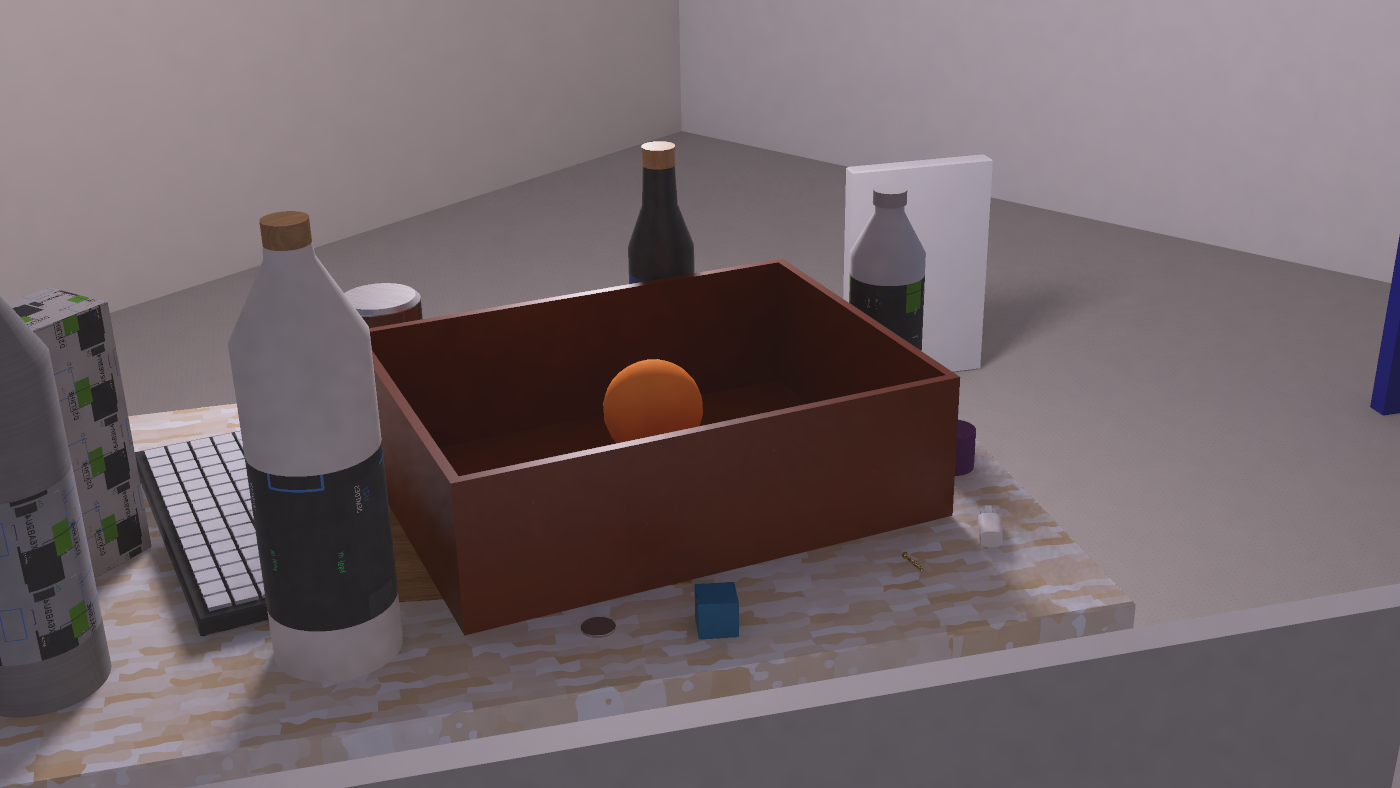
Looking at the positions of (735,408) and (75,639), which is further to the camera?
(735,408)

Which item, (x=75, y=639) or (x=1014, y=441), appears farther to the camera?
(x=1014, y=441)

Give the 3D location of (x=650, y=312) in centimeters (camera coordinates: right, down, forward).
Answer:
(-4.4, -7.2, 143.0)

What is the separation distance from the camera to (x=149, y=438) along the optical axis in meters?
1.429

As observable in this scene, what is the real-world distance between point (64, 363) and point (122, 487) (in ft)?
0.381

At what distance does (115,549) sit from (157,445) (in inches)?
8.34

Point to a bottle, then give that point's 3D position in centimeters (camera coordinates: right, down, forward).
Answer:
(314, 464), at (-24.3, 4.4, 101.4)

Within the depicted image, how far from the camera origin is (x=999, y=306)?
4134 mm

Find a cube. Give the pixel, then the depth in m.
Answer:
(716, 610), 1.111 m

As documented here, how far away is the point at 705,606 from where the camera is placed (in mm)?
1109

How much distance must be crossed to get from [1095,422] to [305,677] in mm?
2669

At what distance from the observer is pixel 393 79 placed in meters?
4.698

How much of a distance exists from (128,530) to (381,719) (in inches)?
12.35

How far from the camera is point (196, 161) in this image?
14.013 feet

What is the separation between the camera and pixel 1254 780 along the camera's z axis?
878mm

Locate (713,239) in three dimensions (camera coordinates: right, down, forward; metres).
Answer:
(0.039, -0.446, 4.650)

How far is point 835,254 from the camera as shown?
4516 millimetres

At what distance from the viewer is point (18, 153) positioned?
3.893 m

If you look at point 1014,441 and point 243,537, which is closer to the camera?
point 243,537
